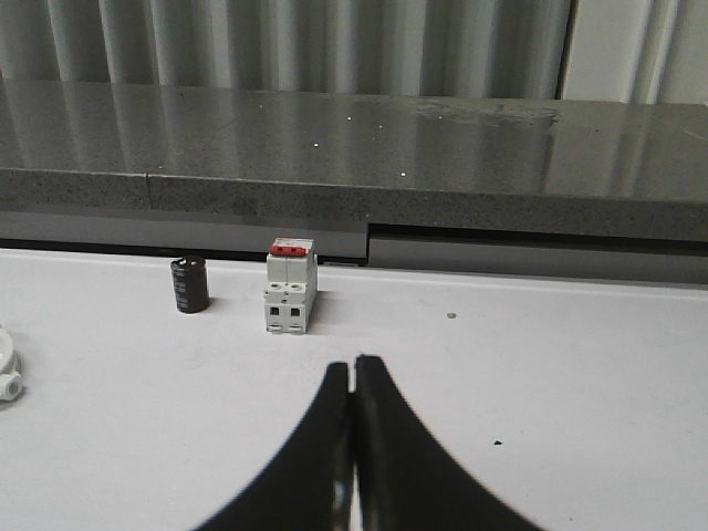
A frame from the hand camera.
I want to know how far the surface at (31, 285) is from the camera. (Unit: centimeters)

About 54.3 cm.

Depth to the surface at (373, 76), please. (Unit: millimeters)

Depth: 1096 mm.

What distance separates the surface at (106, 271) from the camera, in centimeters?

Around 57.7 cm.

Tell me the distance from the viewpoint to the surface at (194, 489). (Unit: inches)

The surface at (194, 489) sits about 12.8 in away.

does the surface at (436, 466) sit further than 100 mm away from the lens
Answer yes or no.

No.

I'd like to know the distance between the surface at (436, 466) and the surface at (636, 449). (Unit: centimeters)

It's about 35.3 cm.

